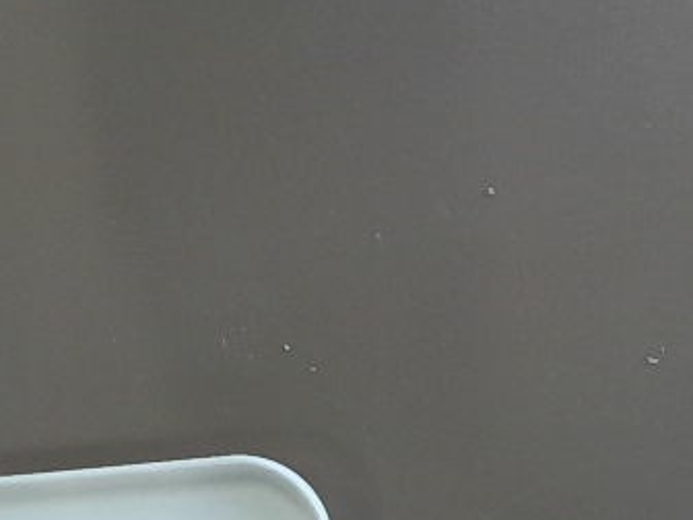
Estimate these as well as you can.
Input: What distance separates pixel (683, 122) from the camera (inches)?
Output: approx. 13.2 inches
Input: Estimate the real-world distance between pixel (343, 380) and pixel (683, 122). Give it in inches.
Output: approx. 6.1 inches
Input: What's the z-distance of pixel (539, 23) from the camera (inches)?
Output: approx. 13.8 inches
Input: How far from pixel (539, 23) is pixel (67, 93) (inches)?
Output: approx. 7.3 inches
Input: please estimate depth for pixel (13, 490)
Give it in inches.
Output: approx. 15.0 inches
